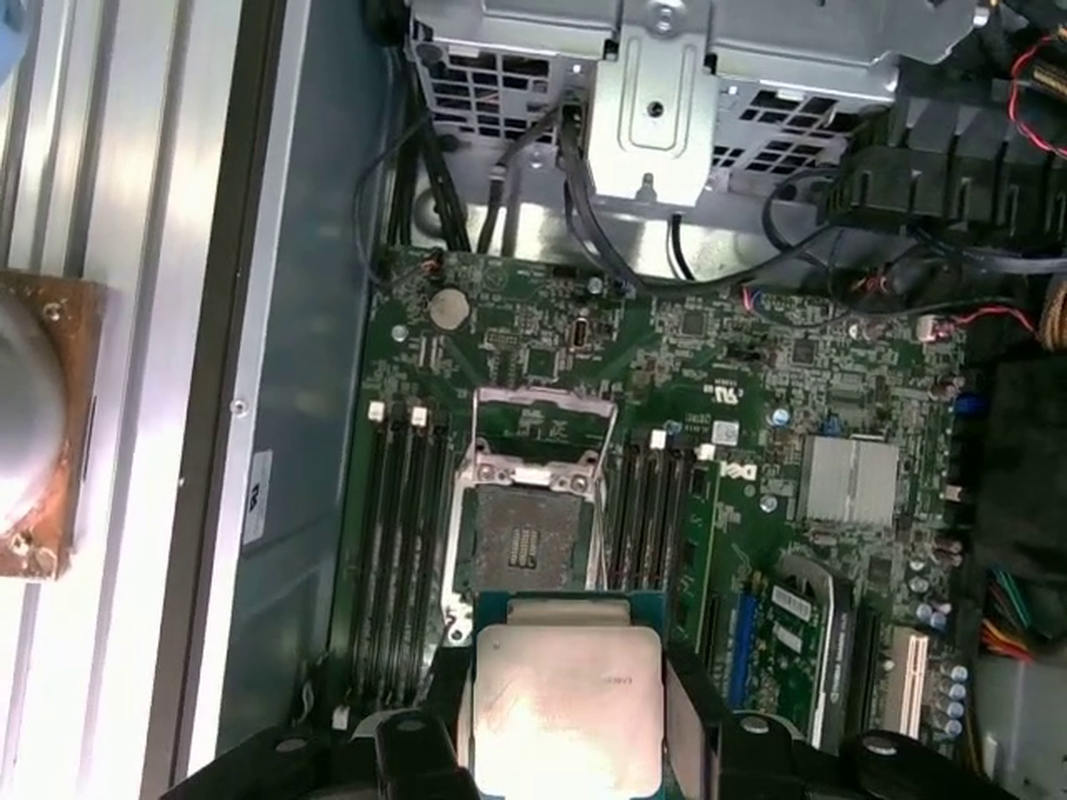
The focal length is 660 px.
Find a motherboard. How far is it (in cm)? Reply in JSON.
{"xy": [742, 457], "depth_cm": 33.4}
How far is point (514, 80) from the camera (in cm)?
28.0
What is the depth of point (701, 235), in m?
0.35
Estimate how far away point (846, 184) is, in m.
0.27
